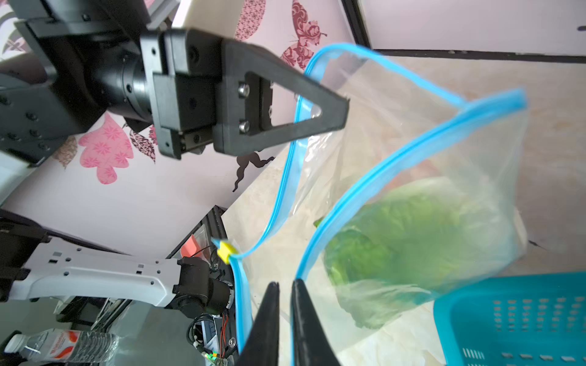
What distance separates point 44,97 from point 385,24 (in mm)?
749

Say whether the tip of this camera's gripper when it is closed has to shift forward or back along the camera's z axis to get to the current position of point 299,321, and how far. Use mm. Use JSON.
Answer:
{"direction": "back", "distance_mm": 25}

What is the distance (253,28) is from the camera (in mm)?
554

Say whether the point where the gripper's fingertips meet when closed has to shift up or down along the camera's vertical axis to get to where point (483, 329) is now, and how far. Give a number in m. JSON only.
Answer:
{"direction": "down", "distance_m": 0.107}

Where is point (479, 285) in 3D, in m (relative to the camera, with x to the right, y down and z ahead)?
(0.185, 0.099, 0.194)

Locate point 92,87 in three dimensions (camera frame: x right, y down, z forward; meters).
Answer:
(-0.153, -0.064, 0.164)

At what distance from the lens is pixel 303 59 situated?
2.128 feet

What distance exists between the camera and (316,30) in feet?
2.07

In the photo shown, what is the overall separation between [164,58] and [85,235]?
2.424ft

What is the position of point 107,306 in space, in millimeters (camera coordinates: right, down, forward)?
(-610, 434, 711)

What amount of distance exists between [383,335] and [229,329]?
0.30 m

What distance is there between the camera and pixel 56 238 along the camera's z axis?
0.27 metres

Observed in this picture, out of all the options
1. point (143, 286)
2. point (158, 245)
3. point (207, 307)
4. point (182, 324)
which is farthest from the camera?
point (158, 245)

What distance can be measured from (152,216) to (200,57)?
686mm

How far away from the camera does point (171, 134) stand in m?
0.12

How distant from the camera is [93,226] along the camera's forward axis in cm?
58.8

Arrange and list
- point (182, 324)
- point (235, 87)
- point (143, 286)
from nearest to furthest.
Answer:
point (235, 87)
point (143, 286)
point (182, 324)

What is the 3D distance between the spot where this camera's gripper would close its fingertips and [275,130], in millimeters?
85

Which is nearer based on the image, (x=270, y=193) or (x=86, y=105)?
(x=86, y=105)

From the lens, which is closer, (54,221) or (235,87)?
(235,87)

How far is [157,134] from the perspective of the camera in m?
0.12

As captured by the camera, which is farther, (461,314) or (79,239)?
(79,239)

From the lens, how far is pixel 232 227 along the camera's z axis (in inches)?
23.92

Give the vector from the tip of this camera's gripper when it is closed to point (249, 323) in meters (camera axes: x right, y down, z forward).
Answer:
(-0.029, 0.069, 0.080)

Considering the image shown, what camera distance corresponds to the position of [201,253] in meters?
0.60

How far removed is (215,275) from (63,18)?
0.52 m

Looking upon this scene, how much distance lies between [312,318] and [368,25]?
80.1 centimetres
